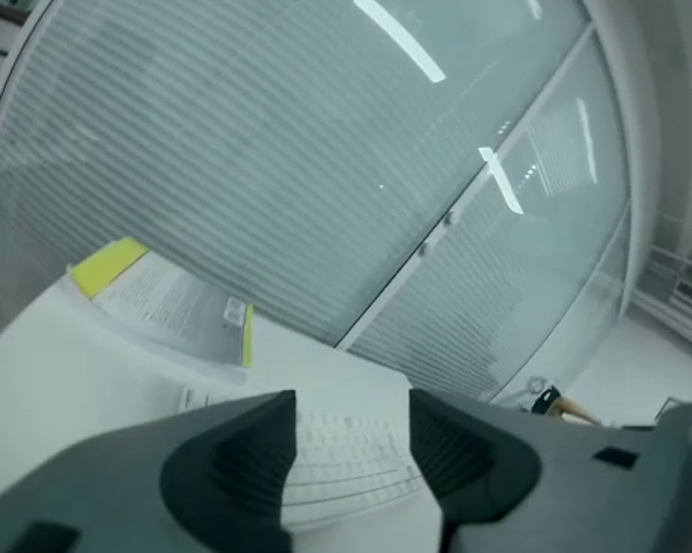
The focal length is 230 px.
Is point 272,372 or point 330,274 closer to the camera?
point 272,372

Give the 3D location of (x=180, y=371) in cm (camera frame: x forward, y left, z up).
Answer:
(22.5, 19.6, -11.0)

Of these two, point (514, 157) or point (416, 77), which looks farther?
point (514, 157)

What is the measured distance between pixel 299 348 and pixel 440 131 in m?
0.519

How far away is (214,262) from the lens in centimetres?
39.3

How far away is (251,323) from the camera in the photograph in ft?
1.157

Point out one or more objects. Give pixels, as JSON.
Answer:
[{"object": "keyboard", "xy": [347, 455]}]

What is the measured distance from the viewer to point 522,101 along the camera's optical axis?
393mm

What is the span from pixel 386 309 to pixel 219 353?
1.246ft

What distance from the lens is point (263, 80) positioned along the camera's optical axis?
28.7 centimetres

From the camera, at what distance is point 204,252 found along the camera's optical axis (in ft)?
1.244

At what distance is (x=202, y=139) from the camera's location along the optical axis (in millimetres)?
303

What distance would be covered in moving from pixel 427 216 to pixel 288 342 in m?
0.389

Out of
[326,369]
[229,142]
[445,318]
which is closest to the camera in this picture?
[229,142]

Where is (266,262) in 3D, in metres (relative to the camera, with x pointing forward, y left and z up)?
(0.424, 0.152, 0.026)

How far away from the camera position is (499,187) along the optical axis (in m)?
0.483

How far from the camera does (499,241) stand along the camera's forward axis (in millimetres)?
547

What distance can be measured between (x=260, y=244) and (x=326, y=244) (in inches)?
4.92
